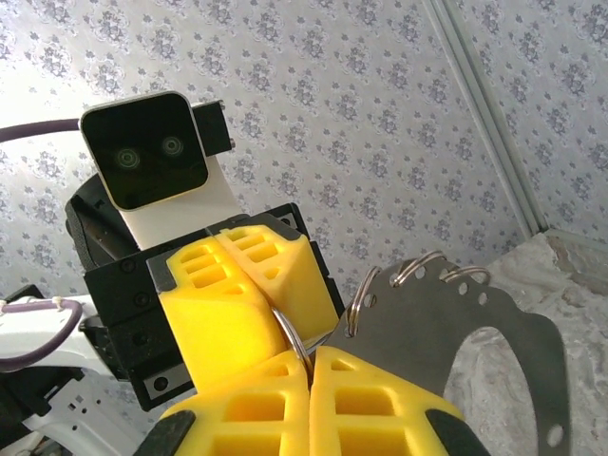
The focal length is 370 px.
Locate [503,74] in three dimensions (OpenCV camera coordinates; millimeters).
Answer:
(358, -277, 661)

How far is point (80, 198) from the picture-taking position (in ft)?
0.715

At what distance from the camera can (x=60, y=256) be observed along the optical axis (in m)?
0.696

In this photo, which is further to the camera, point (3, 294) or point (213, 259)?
point (3, 294)

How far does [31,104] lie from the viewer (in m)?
0.635

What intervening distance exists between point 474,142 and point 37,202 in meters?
0.854

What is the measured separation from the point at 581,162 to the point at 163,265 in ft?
2.347

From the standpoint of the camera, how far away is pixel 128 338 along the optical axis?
6.05 inches

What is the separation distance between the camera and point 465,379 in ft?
1.832

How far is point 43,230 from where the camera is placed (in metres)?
0.681

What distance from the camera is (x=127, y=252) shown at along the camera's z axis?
0.724 feet

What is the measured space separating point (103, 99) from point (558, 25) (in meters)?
0.726

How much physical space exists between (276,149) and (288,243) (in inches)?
24.12

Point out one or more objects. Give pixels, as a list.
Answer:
- grey metal plate [475, 328]
- thin silver keyring [294, 336]

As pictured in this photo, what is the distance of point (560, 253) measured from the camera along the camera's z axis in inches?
26.82

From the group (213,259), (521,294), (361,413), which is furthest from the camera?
(521,294)

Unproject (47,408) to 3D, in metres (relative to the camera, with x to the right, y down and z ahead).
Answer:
(-0.281, 0.196, 0.401)

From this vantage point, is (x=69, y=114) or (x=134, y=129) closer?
(x=134, y=129)
